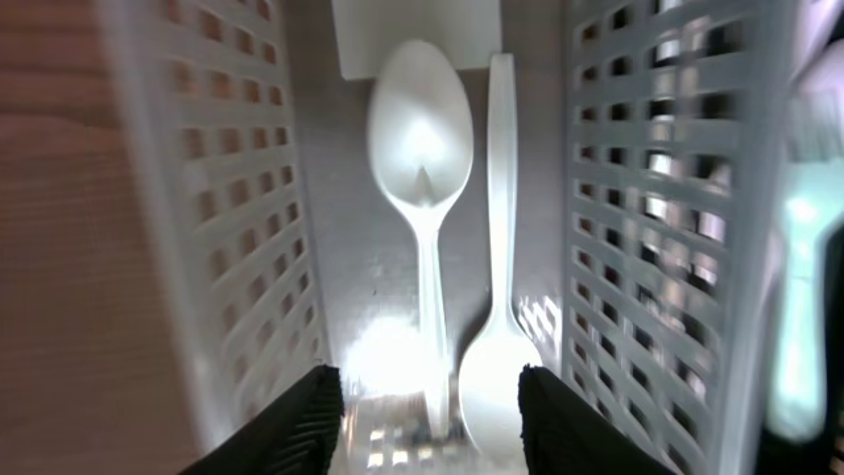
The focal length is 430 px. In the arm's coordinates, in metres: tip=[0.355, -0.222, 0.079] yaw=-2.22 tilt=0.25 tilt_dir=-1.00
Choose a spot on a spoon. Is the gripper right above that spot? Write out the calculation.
Spoon: at (420, 118)
Going straight down, the gripper lands at: (405, 271)
Error right in the picture ~ 0.006 m
Error up in the picture ~ 0.062 m
Picture right, in the arm's axes = (cos(yaw), sin(yaw)) = (cos(-2.22), sin(-2.22)) = (-0.605, -0.797)
Picture up, in the arm's axes = (-sin(yaw), cos(yaw)) = (0.797, -0.605)
Move = error right * picture right + error up * picture up = 0.006 * (-0.605, -0.797) + 0.062 * (0.797, -0.605) = (0.046, -0.042) m
Goal = tip + move = (0.355, -0.222) + (0.046, -0.042) = (0.401, -0.264) m
Distance to move = sqrt(0.046**2 + (-0.042)**2) = 0.062 m
Lined up (within 0.02 m)? 0.062 >= 0.02, so no
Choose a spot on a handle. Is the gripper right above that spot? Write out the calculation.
Handle: at (431, 314)
Going straight down, the gripper lands at: (405, 271)
Error right in the picture ~ 0.012 m
Error up in the picture ~ -0.020 m
Picture right, in the arm's axes = (cos(yaw), sin(yaw)) = (cos(-2.22), sin(-2.22)) = (-0.605, -0.797)
Picture up, in the arm's axes = (-sin(yaw), cos(yaw)) = (0.797, -0.605)
Move = error right * picture right + error up * picture up = 0.012 * (-0.605, -0.797) + (-0.020) * (0.797, -0.605) = (-0.023, 0.003) m
Goal = tip + move = (0.355, -0.222) + (-0.023, 0.003) = (0.332, -0.219) m
Distance to move = sqrt((-0.023)**2 + 0.003**2) = 0.023 m
Lined up (within 0.02 m)? 0.023 >= 0.02, so no
